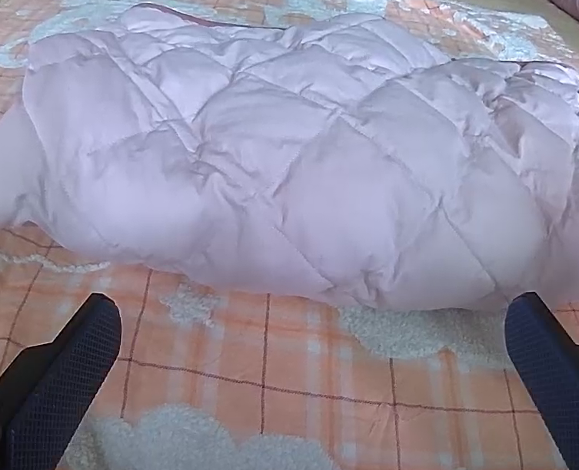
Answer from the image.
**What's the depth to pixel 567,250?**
Its depth is about 256 mm.

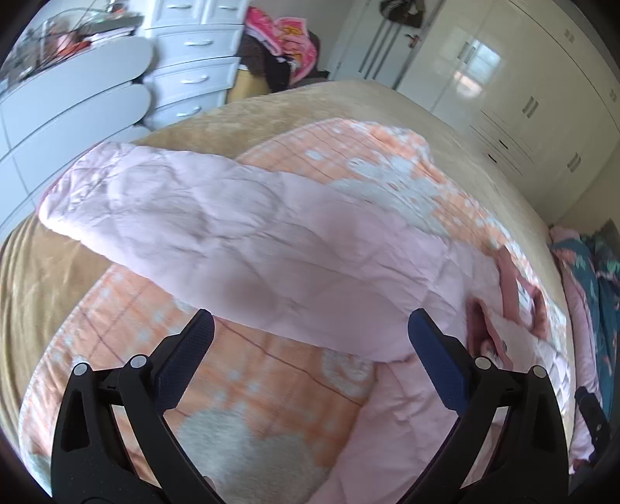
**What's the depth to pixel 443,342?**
Its depth is about 76 mm.

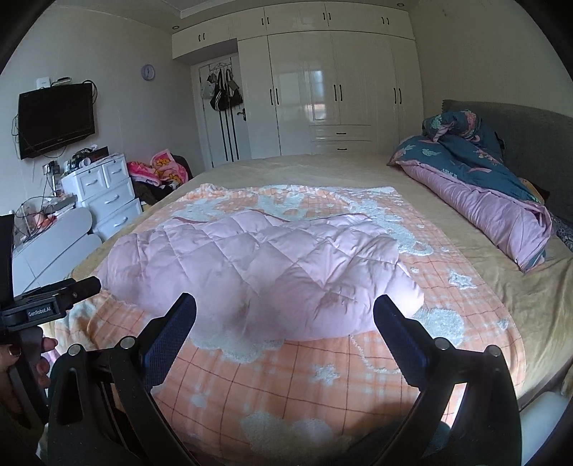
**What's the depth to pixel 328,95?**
Its depth is about 2283 mm.

